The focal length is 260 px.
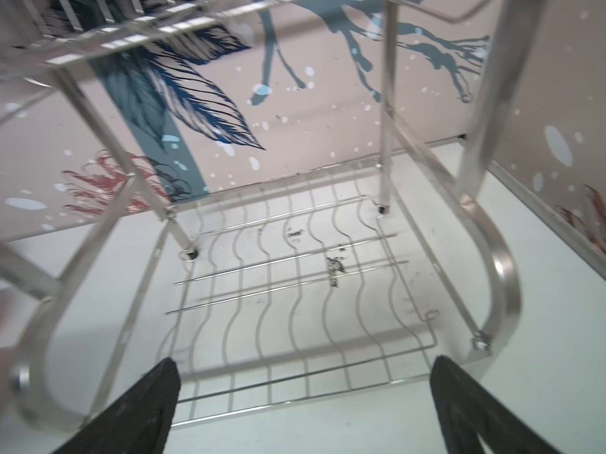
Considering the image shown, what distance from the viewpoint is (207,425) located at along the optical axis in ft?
0.83

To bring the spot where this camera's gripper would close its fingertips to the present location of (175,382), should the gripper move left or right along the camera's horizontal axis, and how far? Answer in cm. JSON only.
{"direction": "left", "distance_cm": 4.6}

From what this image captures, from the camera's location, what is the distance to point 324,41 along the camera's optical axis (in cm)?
40.7

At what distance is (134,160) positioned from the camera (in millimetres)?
502

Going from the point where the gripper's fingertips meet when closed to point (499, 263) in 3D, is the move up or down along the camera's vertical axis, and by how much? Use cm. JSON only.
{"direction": "up", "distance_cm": 2.8}

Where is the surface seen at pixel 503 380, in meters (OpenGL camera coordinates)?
(0.184, -0.132, -0.233)

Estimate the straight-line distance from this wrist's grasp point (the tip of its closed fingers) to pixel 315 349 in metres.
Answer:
0.20

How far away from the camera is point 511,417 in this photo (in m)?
0.07

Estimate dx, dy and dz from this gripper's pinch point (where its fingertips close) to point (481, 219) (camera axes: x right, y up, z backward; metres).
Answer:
(0.119, 0.054, -0.073)

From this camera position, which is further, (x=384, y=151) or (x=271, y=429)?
(x=384, y=151)

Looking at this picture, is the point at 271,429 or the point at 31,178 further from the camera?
the point at 31,178

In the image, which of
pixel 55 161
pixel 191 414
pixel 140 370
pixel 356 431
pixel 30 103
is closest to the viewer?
pixel 356 431

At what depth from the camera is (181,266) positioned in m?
0.40

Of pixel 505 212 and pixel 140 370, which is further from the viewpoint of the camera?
pixel 505 212

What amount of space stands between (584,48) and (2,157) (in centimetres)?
91.9

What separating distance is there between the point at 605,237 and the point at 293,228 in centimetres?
42.4

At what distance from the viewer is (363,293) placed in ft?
1.03

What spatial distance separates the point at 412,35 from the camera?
40.8 centimetres

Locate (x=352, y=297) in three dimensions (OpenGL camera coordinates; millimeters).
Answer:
(61, -81, -313)

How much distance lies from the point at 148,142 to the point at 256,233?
0.28m

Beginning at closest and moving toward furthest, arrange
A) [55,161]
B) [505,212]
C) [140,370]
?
[140,370] → [505,212] → [55,161]

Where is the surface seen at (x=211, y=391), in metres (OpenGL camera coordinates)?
(-0.096, -0.162, -0.271)

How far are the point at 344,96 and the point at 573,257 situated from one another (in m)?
0.39

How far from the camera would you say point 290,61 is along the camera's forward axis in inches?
16.56

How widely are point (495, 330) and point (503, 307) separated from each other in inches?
0.81

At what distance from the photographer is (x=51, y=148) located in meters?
0.47

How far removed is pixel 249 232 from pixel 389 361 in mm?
270
